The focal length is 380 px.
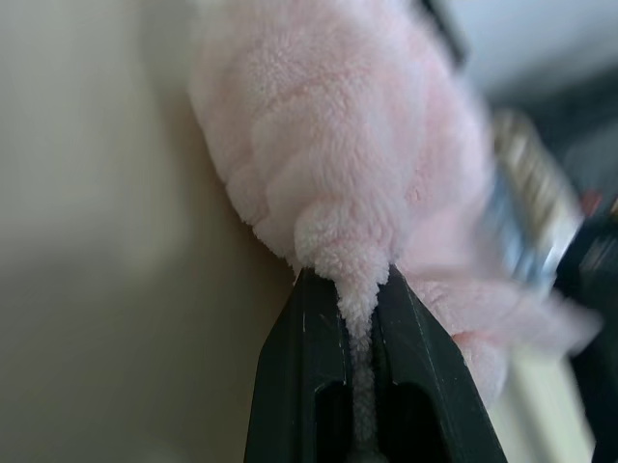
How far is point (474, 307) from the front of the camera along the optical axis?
9.3 centimetres

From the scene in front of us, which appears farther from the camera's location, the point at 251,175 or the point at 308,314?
the point at 251,175

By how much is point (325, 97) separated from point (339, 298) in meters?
0.041

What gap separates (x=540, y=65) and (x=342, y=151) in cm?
101.6

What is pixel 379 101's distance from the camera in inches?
3.26

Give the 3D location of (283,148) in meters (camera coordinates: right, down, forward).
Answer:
(-0.006, -0.018, 0.081)

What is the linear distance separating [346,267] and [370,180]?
0.017 metres

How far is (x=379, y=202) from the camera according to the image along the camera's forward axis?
0.072 m

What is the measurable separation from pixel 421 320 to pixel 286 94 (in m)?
0.054

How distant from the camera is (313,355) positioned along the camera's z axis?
61 millimetres

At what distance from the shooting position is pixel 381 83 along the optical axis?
0.279 feet

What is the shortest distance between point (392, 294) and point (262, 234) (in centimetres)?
3.6

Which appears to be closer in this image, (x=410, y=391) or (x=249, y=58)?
(x=410, y=391)

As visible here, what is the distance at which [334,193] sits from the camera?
0.073 meters

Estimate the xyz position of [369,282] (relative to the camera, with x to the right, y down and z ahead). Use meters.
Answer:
(0.011, 0.009, 0.068)

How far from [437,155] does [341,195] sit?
0.153 ft

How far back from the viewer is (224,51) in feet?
0.296

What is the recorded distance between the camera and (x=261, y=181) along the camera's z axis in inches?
3.40

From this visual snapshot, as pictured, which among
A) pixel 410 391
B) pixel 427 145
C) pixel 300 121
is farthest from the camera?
pixel 427 145

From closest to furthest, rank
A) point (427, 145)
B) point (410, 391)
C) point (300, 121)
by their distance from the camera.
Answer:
point (410, 391), point (300, 121), point (427, 145)

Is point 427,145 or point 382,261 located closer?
point 382,261

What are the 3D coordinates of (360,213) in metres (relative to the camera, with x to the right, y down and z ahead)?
(0.009, -0.004, 0.071)

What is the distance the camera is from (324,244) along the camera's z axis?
71mm
